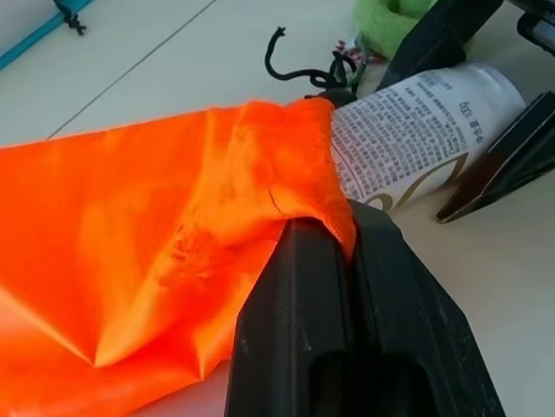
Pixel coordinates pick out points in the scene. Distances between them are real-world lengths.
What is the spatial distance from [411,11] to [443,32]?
5.4 centimetres

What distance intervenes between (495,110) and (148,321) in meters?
0.13

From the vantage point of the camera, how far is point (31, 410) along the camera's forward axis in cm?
15.4

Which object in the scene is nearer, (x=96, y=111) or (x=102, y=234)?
(x=102, y=234)

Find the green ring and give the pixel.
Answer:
(399, 9)

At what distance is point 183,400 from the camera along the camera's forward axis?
0.16 metres

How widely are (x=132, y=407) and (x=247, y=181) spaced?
0.10 meters

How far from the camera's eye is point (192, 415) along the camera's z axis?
0.15 meters

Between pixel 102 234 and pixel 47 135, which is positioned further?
pixel 47 135

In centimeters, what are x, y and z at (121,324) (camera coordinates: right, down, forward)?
(-4.6, 3.4, 14.8)

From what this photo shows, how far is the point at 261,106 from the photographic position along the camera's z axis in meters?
0.13

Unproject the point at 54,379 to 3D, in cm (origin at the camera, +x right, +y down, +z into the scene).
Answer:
(-7.0, 5.4, 15.8)

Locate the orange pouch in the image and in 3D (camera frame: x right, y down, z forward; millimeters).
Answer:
(105,255), at (-54, 15, 156)

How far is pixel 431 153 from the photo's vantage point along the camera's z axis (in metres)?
0.16

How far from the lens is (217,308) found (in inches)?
5.10

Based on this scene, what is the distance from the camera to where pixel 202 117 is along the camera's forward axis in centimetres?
16.3

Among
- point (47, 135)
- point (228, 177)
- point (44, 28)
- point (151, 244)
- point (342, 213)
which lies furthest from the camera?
point (44, 28)

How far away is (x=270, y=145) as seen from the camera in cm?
9.6

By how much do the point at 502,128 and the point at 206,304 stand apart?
0.367ft
